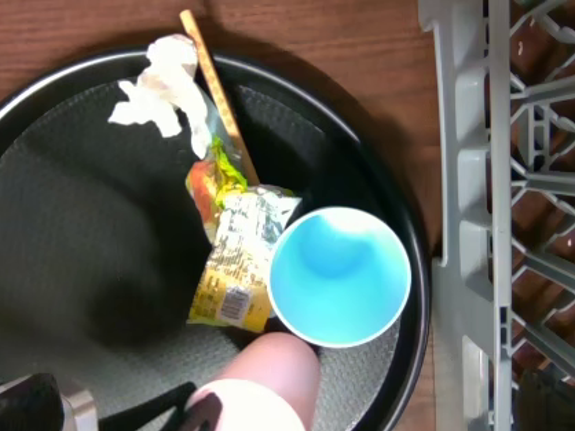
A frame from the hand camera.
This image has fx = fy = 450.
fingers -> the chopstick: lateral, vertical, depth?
I'd say 5.9 cm left, 7.7 cm up and 22.6 cm forward.
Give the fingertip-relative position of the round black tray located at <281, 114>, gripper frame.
0.6 cm left, 2.6 cm up and 24.0 cm forward to get there.
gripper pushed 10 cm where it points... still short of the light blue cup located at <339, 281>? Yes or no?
yes
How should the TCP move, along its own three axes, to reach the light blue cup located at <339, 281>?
In the end effector's own frame, reaching the light blue cup located at <339, 281> takes a move of 3.4 cm right, 7.7 cm down and 19.5 cm forward.
